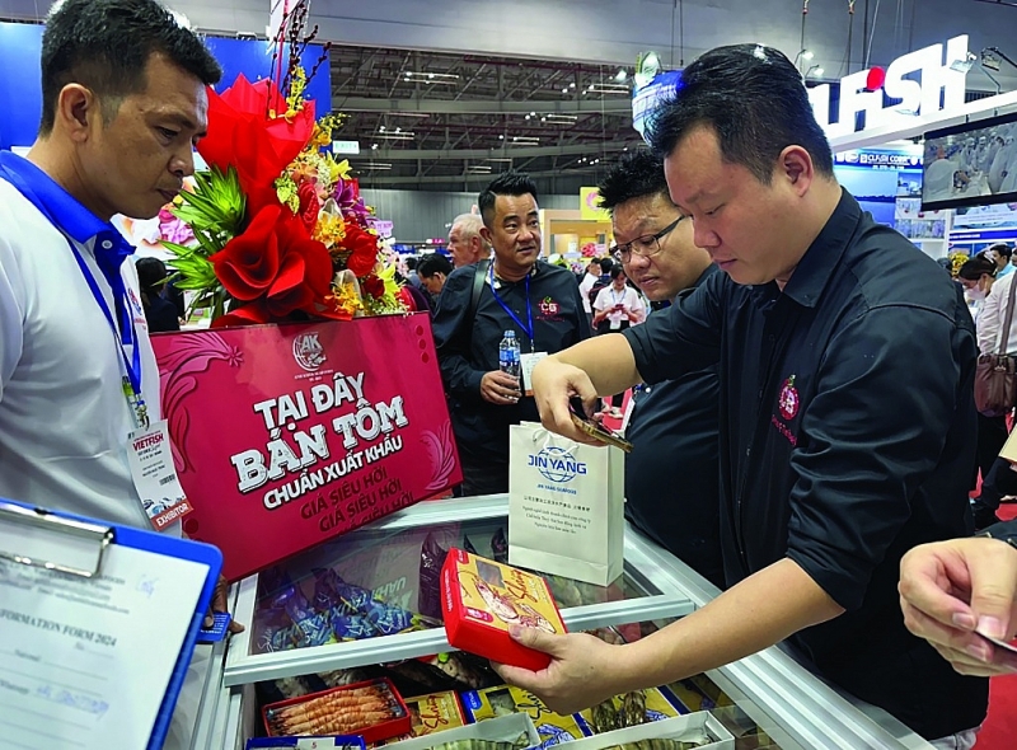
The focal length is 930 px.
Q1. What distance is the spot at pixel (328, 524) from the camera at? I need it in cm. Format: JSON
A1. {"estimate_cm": 136.6}

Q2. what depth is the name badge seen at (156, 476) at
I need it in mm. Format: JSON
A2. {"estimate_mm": 1148}

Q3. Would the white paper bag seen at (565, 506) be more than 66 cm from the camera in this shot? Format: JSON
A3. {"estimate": true}

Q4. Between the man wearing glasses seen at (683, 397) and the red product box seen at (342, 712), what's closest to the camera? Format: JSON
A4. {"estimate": "red product box"}

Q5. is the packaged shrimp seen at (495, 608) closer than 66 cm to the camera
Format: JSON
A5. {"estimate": false}

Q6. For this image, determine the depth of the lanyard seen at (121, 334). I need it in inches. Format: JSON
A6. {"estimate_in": 45.5}

